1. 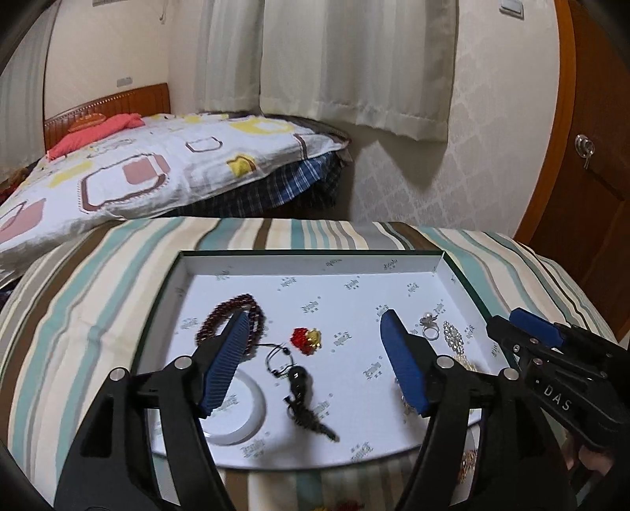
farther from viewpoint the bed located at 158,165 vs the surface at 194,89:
surface at 194,89
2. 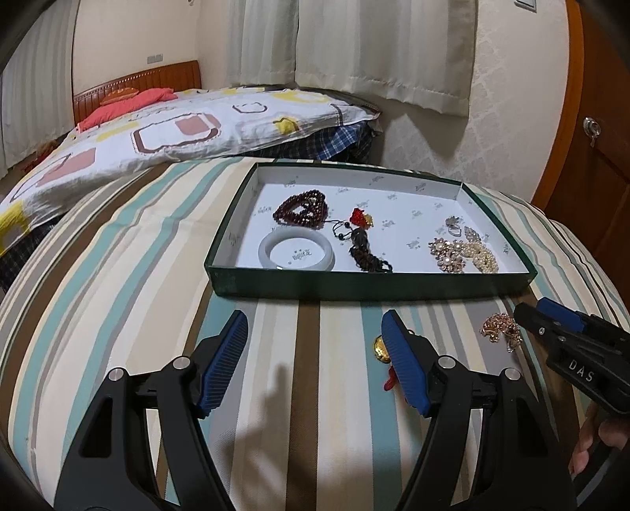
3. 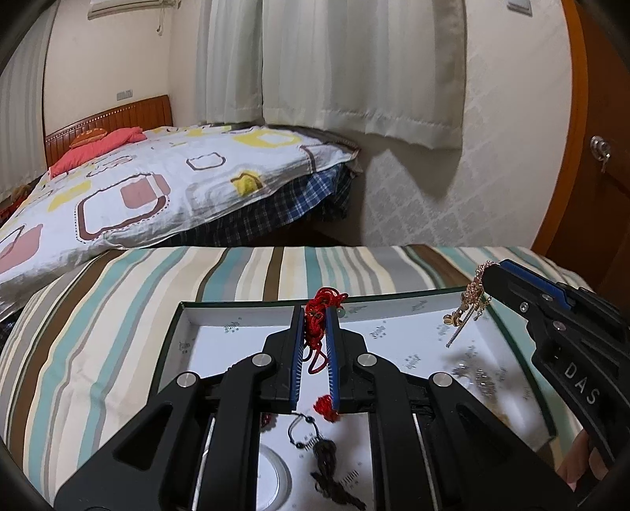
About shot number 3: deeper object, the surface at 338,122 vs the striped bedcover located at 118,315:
surface at 338,122
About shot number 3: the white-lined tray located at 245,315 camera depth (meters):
0.227
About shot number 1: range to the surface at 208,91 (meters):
1.098
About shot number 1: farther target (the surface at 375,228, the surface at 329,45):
surface at 329,45
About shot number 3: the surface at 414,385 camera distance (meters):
0.066
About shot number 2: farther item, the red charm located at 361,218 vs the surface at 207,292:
red charm located at 361,218
